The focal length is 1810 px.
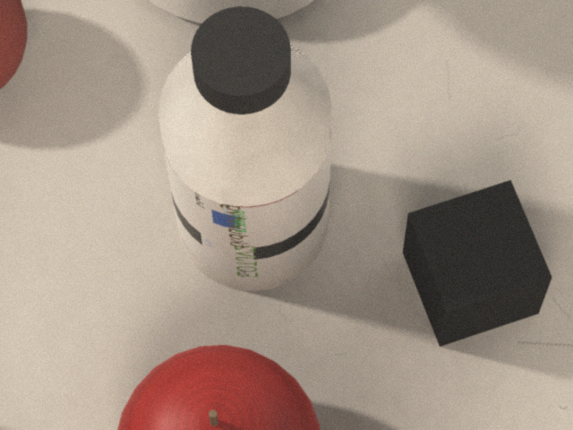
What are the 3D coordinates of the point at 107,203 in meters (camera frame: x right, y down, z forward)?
(-0.066, -0.004, 0.669)

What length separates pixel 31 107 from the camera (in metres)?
0.684

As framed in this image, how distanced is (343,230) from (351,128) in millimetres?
41

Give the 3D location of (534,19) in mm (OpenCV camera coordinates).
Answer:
(96, -75, 696)

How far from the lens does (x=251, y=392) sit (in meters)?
0.578

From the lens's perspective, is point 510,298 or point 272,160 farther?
point 510,298

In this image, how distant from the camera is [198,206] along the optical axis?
0.594m

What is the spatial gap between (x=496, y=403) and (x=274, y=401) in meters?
0.098

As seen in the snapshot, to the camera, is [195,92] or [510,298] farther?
[510,298]

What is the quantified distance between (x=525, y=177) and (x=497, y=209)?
0.050 metres

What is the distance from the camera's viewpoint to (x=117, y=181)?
2.205ft

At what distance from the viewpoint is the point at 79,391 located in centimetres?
64.2

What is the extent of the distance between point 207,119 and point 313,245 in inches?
4.05

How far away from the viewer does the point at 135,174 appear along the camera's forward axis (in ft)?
2.208

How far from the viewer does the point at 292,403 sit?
0.584 metres

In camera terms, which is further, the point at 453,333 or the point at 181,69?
the point at 453,333

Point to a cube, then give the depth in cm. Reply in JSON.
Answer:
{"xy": [475, 262], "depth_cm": 61.8}

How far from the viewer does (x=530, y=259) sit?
2.027ft
